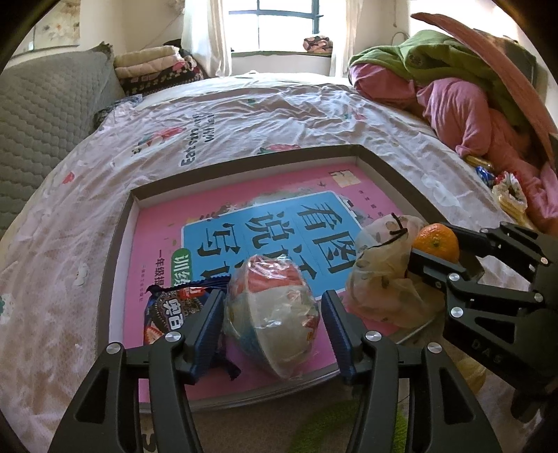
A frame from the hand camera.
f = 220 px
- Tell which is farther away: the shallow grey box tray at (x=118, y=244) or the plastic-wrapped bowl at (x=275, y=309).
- The shallow grey box tray
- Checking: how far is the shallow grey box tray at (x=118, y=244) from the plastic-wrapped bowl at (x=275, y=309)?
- Approximately 16.8 centimetres
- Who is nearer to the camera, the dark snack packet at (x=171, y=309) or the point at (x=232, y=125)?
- The dark snack packet at (x=171, y=309)
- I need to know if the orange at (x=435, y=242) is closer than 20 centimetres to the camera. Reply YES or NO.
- YES
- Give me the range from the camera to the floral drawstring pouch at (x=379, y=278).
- Approximately 13.3 centimetres
